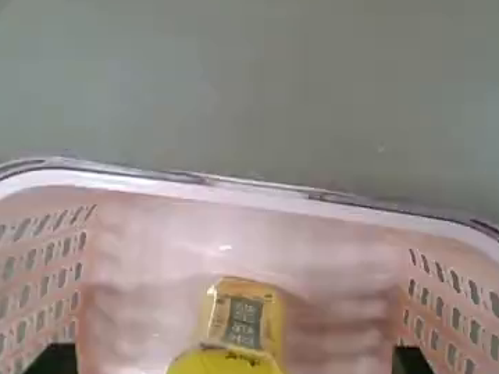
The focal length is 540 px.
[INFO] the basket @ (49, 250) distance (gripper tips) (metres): 0.225
